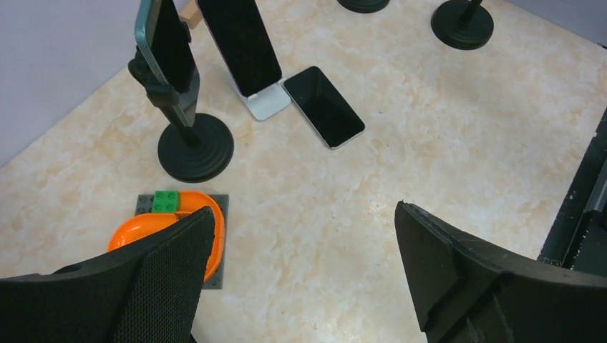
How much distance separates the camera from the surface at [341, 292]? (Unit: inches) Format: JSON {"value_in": 16.1}
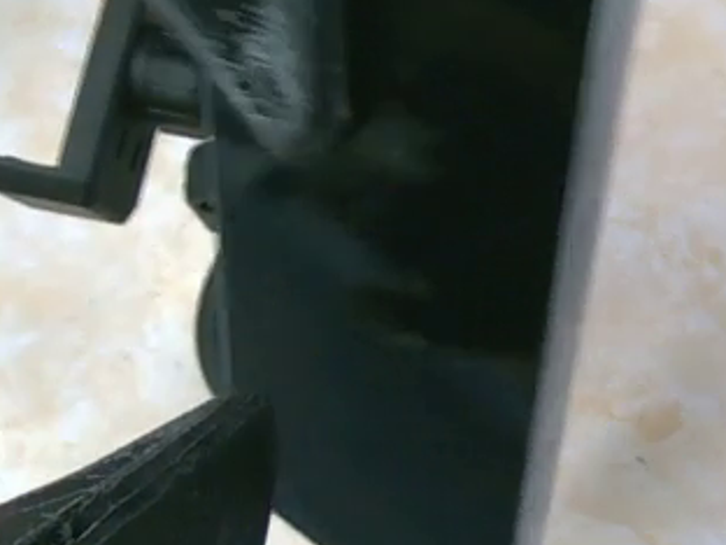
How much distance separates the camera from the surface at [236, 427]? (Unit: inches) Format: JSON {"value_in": 5.4}
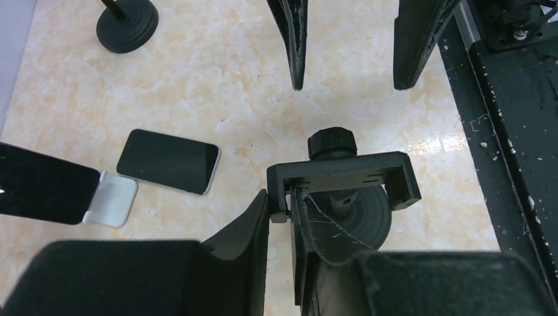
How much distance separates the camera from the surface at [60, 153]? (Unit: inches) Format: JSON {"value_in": 17.5}
